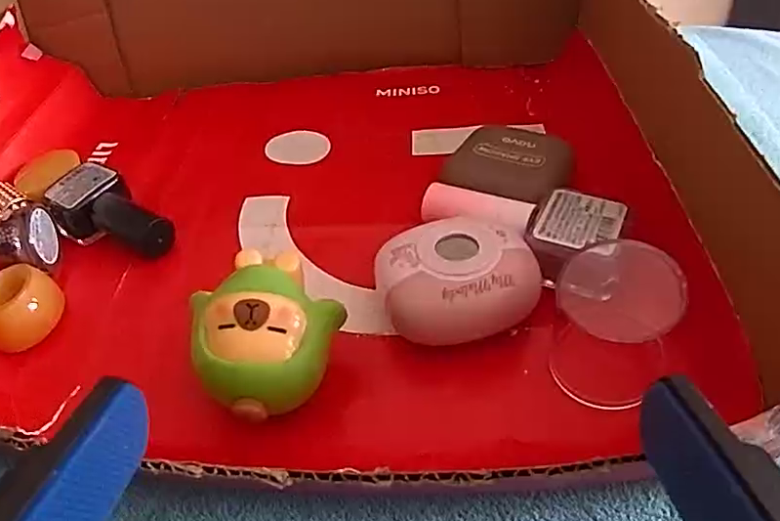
**Would the round green toy get closer to the centre if the camera's view shifted left?**
Yes.

**Would the NumPy slice img[:, img.shape[1] // 2:] include the part of the cardboard tray at 703,118?**
Yes.

**Suppose a robot drags the round green toy a little to the right. Relative to the image, is that toward the centre or away from the centre?**
Toward the centre.

